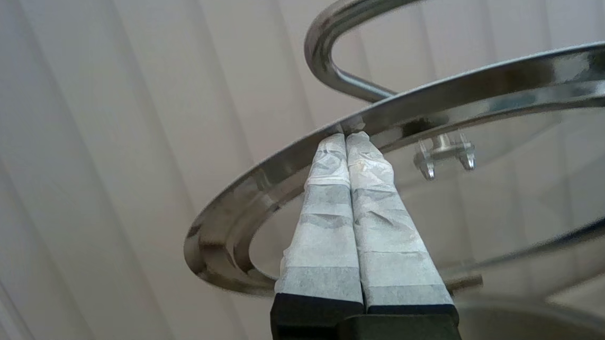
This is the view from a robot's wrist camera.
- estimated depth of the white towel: Not visible
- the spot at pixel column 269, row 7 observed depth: 0.336 meters
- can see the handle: Yes
